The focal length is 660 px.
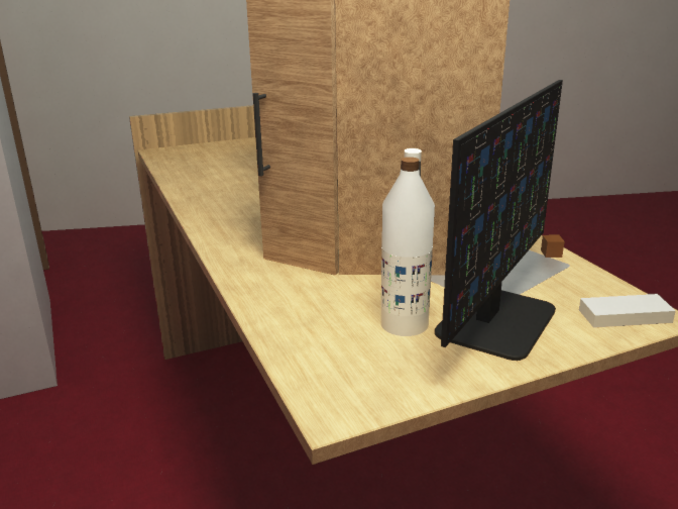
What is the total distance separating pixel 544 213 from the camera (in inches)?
52.37

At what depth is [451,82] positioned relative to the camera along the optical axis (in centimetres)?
121.9

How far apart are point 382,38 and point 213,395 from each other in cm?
160.8

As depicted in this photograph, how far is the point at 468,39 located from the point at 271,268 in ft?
2.014

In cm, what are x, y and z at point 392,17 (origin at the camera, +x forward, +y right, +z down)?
(117.6, 9.7, -42.2)

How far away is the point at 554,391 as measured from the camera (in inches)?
94.14

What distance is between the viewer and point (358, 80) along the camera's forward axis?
1.225 meters

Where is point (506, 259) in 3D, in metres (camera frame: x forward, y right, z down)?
(1.159, 0.298, 0.008)

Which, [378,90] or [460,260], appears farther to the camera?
[378,90]

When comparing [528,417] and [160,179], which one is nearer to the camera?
[160,179]

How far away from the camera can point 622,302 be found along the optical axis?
3.978 ft

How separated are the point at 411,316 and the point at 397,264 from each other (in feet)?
0.340

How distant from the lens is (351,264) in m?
1.383

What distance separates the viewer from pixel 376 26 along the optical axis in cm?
118.4

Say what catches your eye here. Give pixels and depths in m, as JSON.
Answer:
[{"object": "monitor", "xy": [498, 227], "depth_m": 1.076}, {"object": "bottle", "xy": [407, 253], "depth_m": 1.102}, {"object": "cube", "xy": [552, 245], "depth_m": 1.446}, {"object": "box", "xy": [627, 310], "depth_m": 1.185}]

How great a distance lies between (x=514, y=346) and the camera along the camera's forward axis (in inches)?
43.77

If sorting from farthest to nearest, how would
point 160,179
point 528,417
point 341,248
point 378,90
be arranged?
1. point 528,417
2. point 160,179
3. point 341,248
4. point 378,90

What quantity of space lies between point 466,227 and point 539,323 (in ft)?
1.123
